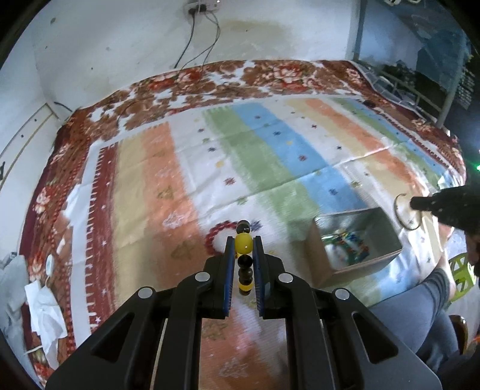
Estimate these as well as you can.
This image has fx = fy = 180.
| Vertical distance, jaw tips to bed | 6 inches |
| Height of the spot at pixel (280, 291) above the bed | 8 inches |
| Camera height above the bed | 11 inches |
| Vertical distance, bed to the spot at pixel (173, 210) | 0 inches |
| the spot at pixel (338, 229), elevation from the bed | 1 inch |
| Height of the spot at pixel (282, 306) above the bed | 8 inches |
